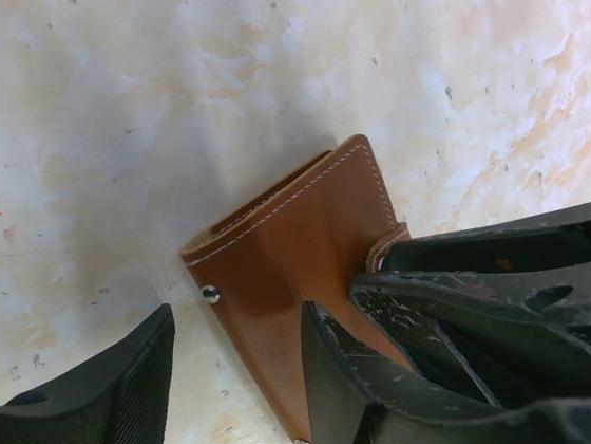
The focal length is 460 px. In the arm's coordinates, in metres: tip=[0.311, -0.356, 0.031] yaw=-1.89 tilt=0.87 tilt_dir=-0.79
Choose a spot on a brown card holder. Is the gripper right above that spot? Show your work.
Brown card holder: pixel (277, 258)
Where the gripper would land: (234, 310)
Error right in the picture ~ 0.014 m
Error up in the picture ~ 0.017 m
Picture right, in the arm's axes = (cos(yaw), sin(yaw)) = (cos(-1.89), sin(-1.89)) = (-0.314, -0.949)
Picture up, in the arm's axes = (-sin(yaw), cos(yaw)) = (0.949, -0.314)
Move = error right * picture right + error up * picture up = 0.014 * (-0.314, -0.949) + 0.017 * (0.949, -0.314) = (0.012, -0.019) m
Target = tip + move = (0.311, -0.356) + (0.012, -0.019) = (0.323, -0.375) m
Distance to move = sqrt(0.012**2 + (-0.019)**2) = 0.022 m
Lined up (within 0.02 m)? 0.022 >= 0.02, so no
